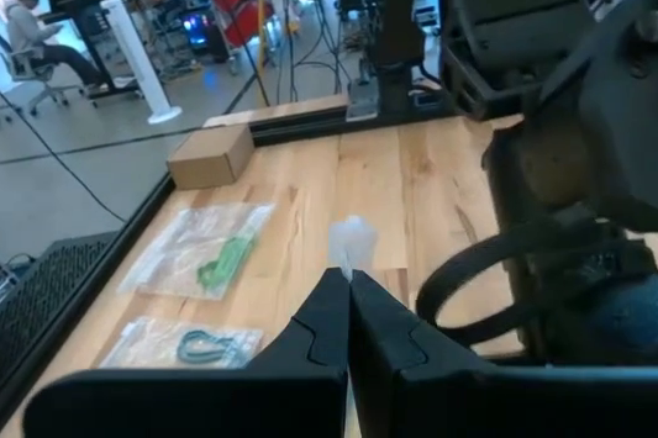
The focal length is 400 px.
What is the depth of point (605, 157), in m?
0.129
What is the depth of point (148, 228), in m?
0.568
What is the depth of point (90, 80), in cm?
383.9
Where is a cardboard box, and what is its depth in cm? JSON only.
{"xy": [208, 162], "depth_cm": 60.1}
